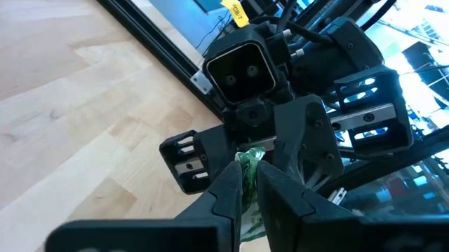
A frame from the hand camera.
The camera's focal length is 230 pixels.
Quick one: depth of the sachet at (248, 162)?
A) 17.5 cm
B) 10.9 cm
B
